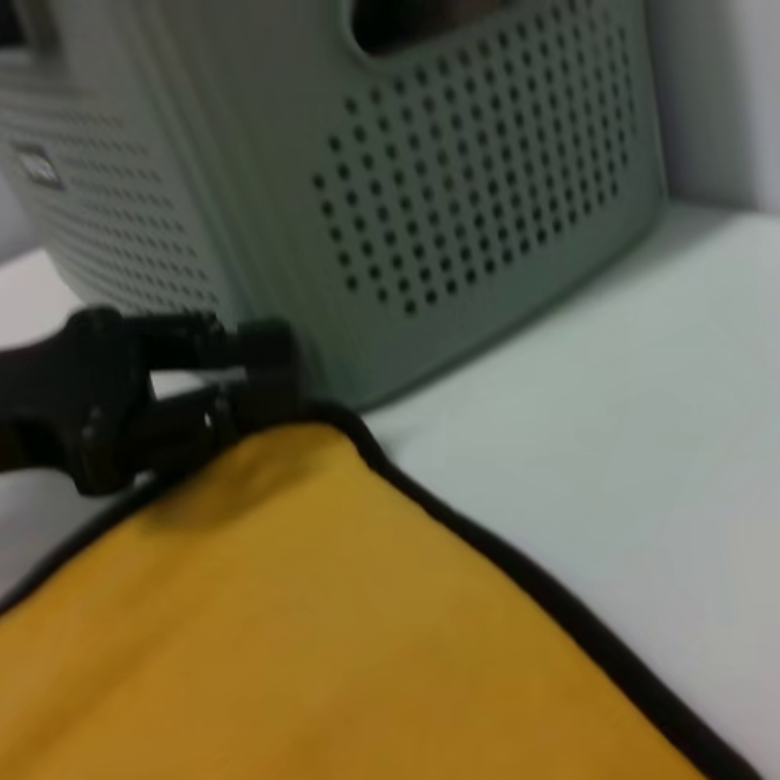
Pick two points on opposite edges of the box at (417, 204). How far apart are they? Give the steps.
True size ≈ 31.3 cm
Edges: (25, 204), (660, 204)
Size in pixels = 660 − 25 = 635 px
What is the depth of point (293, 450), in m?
0.363
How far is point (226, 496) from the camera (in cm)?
34.8
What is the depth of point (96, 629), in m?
0.307
